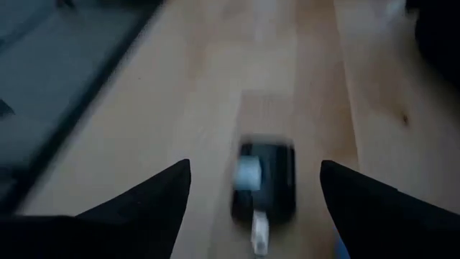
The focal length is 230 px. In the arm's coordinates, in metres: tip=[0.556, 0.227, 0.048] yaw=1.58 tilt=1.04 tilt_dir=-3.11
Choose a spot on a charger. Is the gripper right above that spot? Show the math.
Charger: pixel (265, 188)
Spot straight below the gripper: (253, 188)
Offset right in the picture ≈ 0.007 m
Offset up in the picture ≈ 0.000 m
Picture right, in the arm's axes = (cos(yaw), sin(yaw)) = (cos(1.58), sin(1.58)) = (-0.009, 1.000)
Picture up, in the arm's axes = (-sin(yaw), cos(yaw)) = (-1.000, -0.009)
Move = offset right × picture right + offset up × picture up = 0.007 × (-0.009, 1.000) + 0.000 × (-1.000, -0.009) = (0.000, 0.007) m
New position = tip + move = (0.556, 0.227) + (0.000, 0.007) = (0.556, 0.234) m
Distance to move = √(0.000² + 0.007²) = 0.007 m
Lined up (within 0.02 m)? 0.007 < 0.02, so yes
